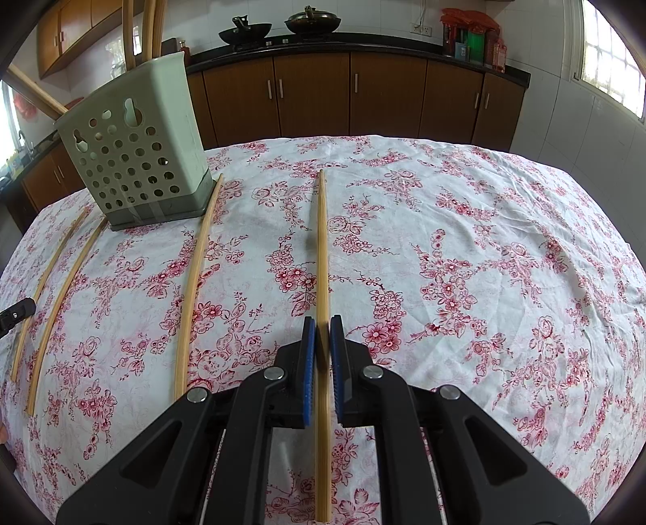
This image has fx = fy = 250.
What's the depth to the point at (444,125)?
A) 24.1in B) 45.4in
B) 45.4in
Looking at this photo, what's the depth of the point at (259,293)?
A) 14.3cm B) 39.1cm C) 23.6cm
A) 14.3cm
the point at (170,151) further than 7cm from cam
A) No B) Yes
B) Yes
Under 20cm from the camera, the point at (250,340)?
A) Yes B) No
A) Yes
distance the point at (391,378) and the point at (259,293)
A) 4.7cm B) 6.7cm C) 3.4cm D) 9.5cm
D) 9.5cm
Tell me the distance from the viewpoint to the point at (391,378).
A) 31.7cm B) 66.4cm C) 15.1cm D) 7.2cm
D) 7.2cm
